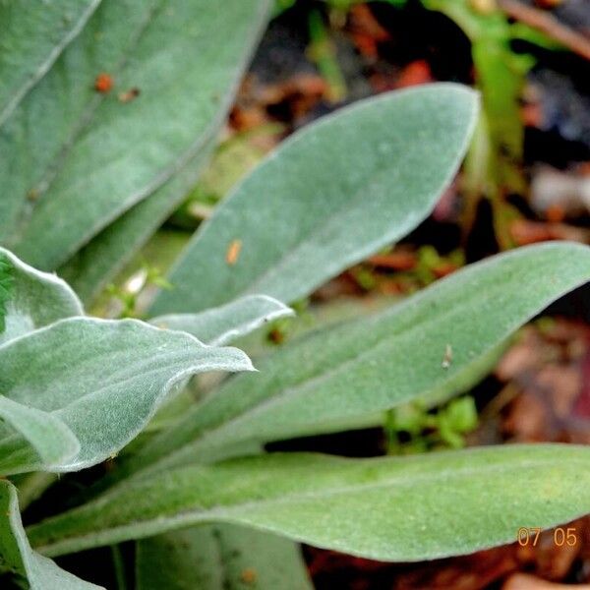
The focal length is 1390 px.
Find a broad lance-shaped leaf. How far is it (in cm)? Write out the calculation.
Location: (328, 199)
Edges: (154, 314), (476, 98)
Apparent size = √((476 − 154)² + (314 − 98)²) = 388 px
Real size ≈ 8.0 cm
Distance = focal length × real size / apparent size = 1390 × 8.0 / 388 = 28.7 cm
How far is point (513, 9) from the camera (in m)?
0.367
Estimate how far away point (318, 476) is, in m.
0.256
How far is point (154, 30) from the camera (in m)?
0.287
